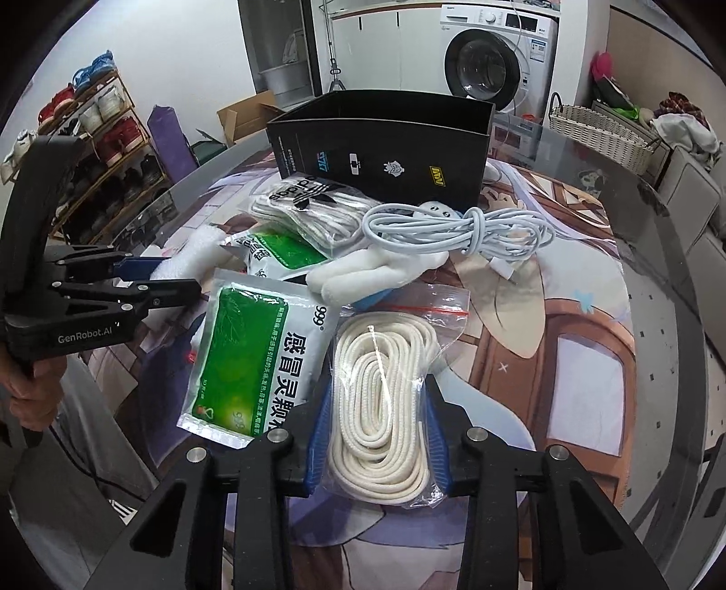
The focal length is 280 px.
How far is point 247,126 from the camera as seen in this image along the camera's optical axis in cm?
107.4

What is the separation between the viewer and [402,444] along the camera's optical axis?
9.8 centimetres

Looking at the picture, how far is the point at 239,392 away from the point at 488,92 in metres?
1.470

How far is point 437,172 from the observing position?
16.7 centimetres

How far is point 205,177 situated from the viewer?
330 millimetres

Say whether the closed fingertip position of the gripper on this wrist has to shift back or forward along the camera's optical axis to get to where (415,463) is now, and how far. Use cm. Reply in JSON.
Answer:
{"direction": "back", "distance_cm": 3.5}

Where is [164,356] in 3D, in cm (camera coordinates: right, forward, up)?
(-14.3, 14.5, -2.8)

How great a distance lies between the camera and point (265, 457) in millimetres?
64

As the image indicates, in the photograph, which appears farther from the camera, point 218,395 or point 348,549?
point 218,395

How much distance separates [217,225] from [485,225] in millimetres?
223

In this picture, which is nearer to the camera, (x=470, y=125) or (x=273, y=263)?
(x=273, y=263)

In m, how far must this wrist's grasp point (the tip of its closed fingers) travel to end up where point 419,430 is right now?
0.033

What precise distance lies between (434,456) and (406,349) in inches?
1.95

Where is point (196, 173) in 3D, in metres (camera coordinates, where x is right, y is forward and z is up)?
(-0.279, 0.322, 0.218)

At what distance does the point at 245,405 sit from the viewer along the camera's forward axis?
0.112 meters

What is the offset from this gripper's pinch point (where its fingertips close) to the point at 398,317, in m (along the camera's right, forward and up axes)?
(0.009, 0.001, 0.035)

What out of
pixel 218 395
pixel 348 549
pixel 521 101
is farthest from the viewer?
pixel 521 101

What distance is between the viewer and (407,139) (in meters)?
0.153

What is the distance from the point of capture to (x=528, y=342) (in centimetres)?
13.9

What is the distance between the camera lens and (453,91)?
1.037 m

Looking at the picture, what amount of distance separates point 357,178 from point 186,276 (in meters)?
0.145

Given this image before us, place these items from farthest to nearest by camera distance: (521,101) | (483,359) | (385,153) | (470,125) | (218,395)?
(521,101), (470,125), (385,153), (483,359), (218,395)

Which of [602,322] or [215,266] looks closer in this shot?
[602,322]

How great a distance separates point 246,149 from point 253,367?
42.1 cm

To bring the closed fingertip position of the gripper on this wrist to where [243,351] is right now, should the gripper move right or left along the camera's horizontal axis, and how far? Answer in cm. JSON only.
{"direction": "left", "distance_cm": 6.3}

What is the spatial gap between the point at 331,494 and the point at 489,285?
5.68 inches

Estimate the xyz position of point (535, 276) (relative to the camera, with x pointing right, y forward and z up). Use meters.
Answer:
(0.106, 0.164, 0.025)
